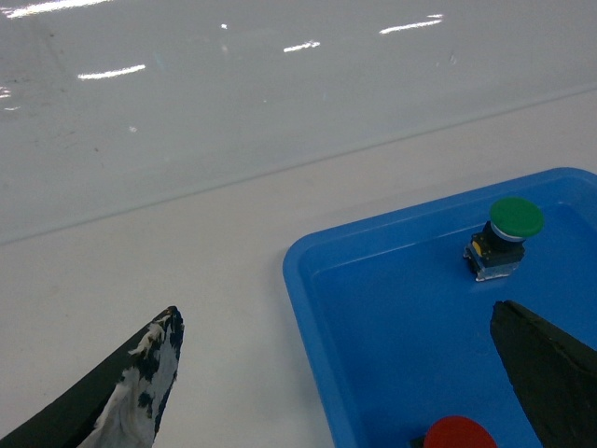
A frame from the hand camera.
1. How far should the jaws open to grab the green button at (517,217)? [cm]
Approximately 3.9 centimetres.
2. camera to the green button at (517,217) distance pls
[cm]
Approximately 28.8 centimetres.
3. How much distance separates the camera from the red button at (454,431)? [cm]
Approximately 20.5 centimetres.
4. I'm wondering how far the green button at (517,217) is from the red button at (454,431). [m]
Approximately 0.168 metres.
